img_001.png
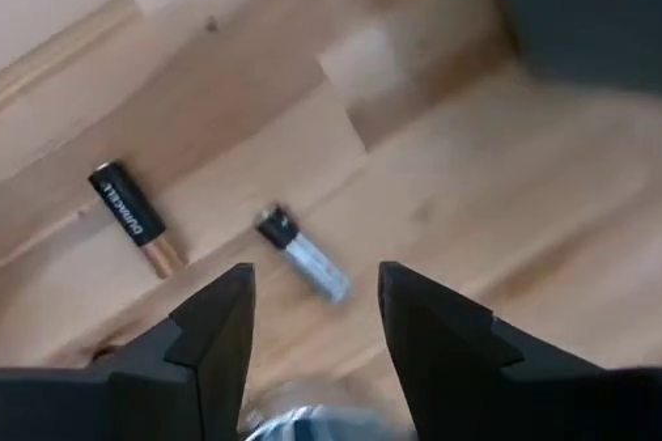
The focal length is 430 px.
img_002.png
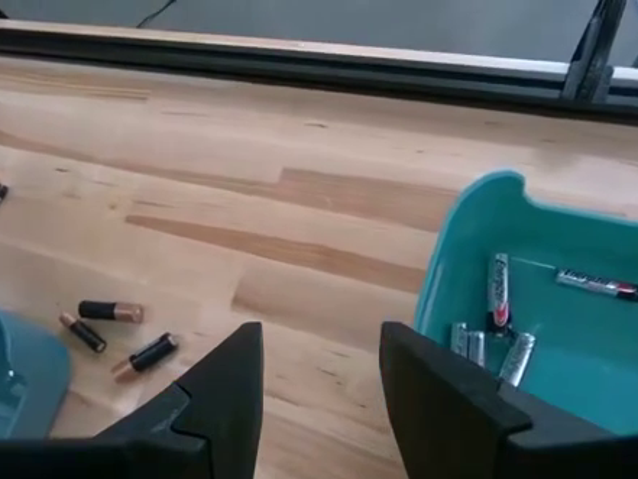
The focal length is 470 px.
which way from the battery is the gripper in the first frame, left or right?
right
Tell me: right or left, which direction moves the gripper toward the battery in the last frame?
right
